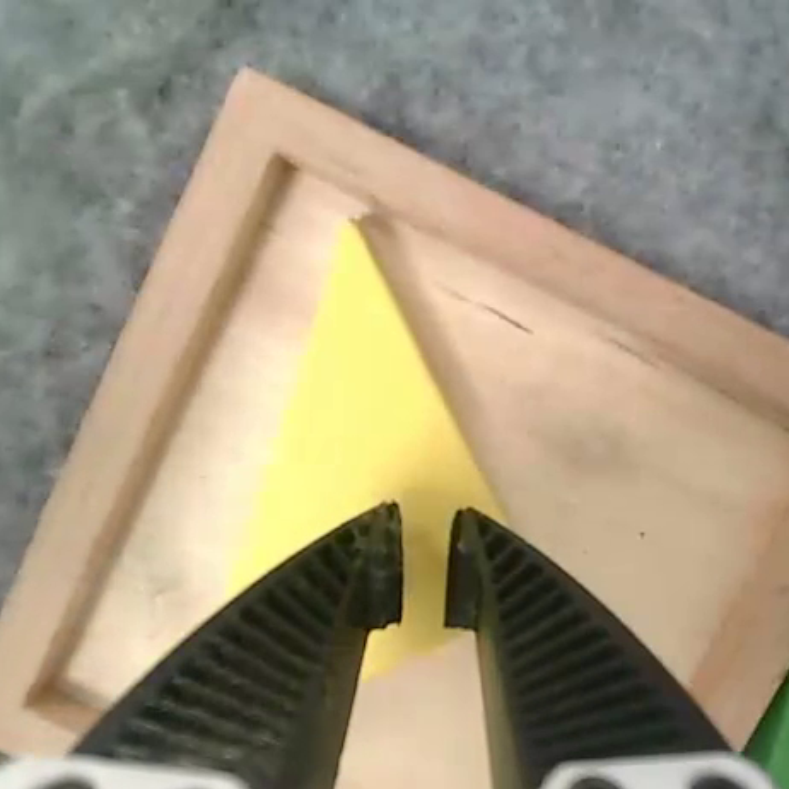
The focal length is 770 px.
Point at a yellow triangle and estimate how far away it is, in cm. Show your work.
Pixel: (369, 436)
Opposite edges: (282, 424), (490, 491)
Apparent size = √((490 − 282)² + (491 − 424)²) = 219 px
Physical size ≈ 3.7 cm
Depth = focal length × physical size / apparent size = 770 × 3.7 / 219 = 13.0 cm
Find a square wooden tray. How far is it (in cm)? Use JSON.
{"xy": [689, 460], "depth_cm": 13.2}
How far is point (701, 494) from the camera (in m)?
0.133
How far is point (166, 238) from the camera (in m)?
0.123
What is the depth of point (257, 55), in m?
0.129
